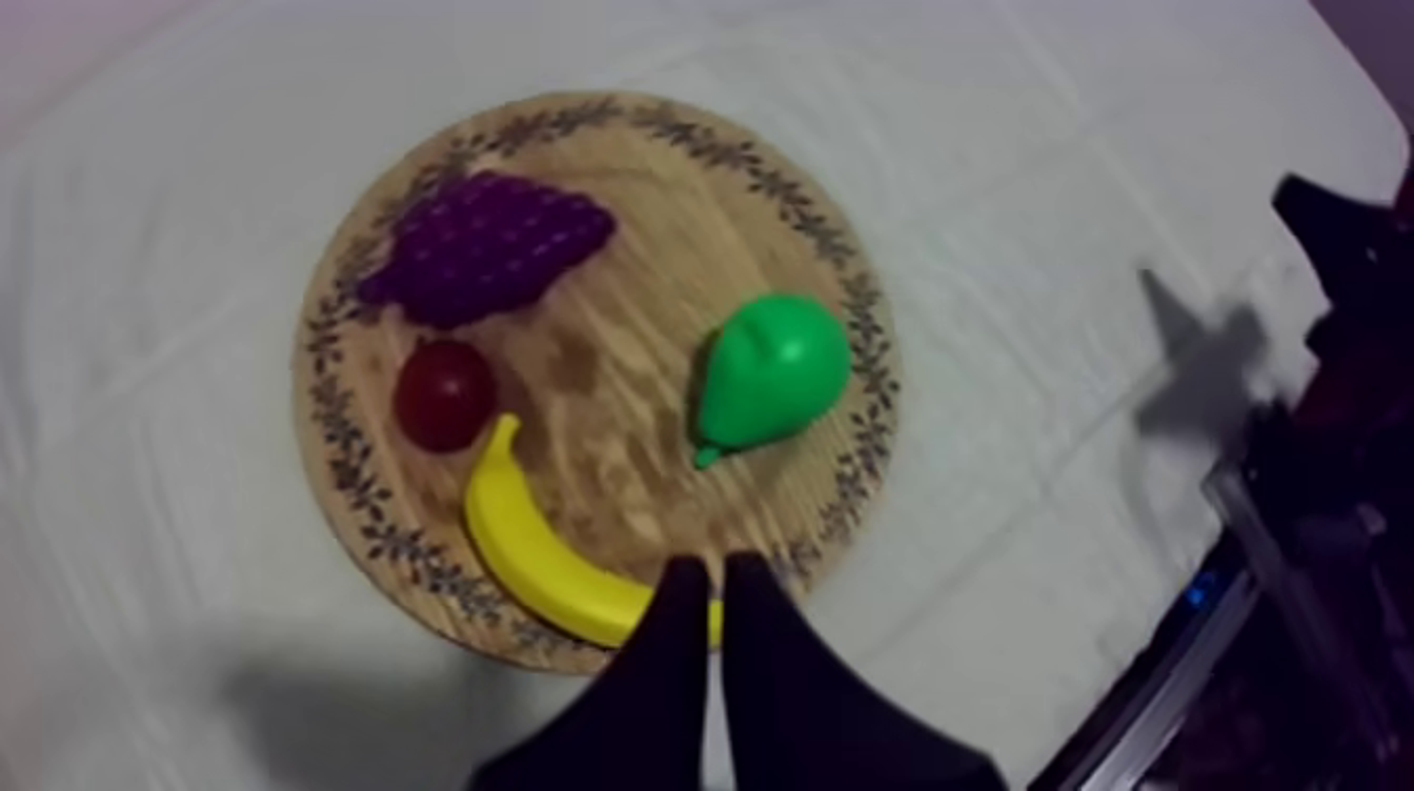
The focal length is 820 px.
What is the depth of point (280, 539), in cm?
37.8
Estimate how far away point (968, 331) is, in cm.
48.1
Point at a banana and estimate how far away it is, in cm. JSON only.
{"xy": [531, 552], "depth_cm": 35.9}
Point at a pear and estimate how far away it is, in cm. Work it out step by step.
Position in the image: (771, 373)
Endpoints: (699, 393), (848, 343)
Size in pixels = √((848 - 699)² + (393 - 343)²) = 157 px
Physical size ≈ 7.8 cm
Depth = focal length · physical size / size in pixels = 820 · 7.8 / 157 = 40.7 cm
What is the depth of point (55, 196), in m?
0.392
